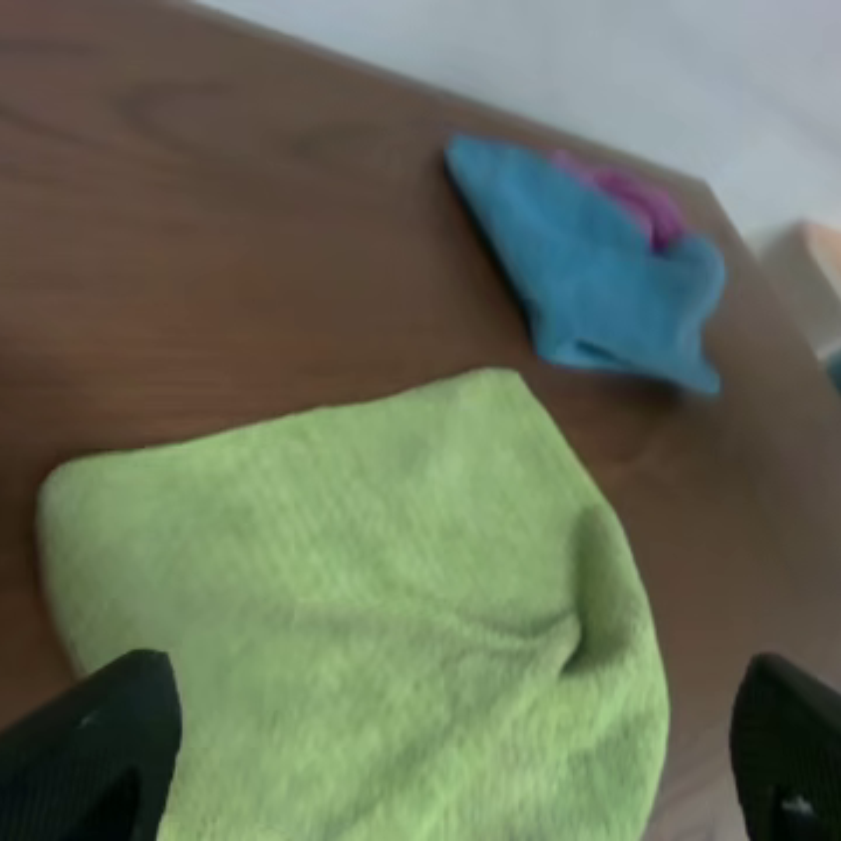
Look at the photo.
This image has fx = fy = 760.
Side offset from my fingertips to the green cloth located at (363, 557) (centimeters)? Use signs: + is right. Answer: -3.6
What is the distance between the camera and the green cloth (centimeters)? Answer: 33.7
